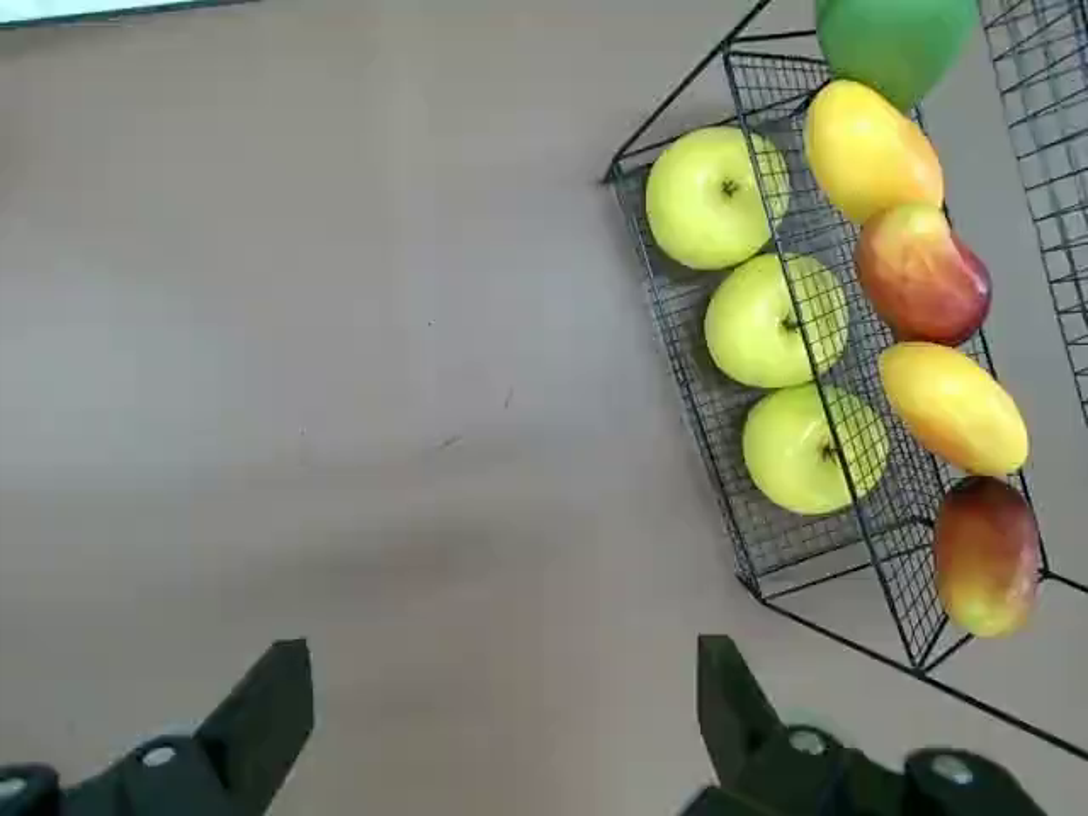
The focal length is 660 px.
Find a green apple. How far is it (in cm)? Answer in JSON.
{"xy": [794, 466], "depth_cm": 52.5}
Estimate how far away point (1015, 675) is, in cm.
63.5
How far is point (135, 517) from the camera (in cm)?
61.1
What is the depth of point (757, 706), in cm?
11.0
